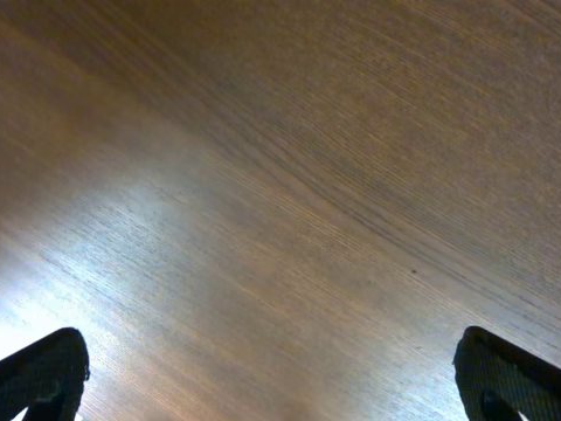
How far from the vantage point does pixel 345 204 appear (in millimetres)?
287

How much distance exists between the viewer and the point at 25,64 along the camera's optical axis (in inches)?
12.60

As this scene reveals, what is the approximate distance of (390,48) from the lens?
249 mm

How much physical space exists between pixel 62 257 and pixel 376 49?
345 mm

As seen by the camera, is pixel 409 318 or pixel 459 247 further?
pixel 409 318

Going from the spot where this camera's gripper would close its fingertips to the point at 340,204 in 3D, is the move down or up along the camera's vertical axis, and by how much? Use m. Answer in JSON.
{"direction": "up", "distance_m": 0.039}

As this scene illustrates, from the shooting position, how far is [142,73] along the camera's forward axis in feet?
0.972

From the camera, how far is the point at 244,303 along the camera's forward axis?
337 mm

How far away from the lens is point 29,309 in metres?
0.410

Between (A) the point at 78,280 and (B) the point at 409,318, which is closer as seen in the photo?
(B) the point at 409,318

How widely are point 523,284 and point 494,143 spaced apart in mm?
106

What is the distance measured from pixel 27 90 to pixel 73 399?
33.0cm

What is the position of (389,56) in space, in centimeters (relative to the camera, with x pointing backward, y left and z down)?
(-25.1, -7.2, -10.2)

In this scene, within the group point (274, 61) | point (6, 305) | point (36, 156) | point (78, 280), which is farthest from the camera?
point (6, 305)

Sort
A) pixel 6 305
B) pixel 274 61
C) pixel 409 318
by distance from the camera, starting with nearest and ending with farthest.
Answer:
pixel 274 61 → pixel 409 318 → pixel 6 305

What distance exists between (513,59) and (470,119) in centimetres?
4.2

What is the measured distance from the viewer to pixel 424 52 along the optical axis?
245 mm

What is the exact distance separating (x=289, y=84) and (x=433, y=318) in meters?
0.210

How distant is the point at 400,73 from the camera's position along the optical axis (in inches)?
9.92

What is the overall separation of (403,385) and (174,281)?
8.70 inches

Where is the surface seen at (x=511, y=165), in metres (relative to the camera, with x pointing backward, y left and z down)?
(-0.252, -0.153, -0.030)

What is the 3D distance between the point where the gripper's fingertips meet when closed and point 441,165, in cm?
21.2

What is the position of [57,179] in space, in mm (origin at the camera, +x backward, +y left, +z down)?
(-348, 207, -29)

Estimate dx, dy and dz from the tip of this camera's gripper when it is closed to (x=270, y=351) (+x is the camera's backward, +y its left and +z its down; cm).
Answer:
(-25.1, 0.7, 9.5)

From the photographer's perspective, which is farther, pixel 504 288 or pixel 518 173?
pixel 504 288

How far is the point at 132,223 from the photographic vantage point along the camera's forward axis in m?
0.342

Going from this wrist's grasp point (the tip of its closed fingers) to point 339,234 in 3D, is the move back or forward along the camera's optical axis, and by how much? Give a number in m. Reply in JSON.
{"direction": "forward", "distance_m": 0.201}
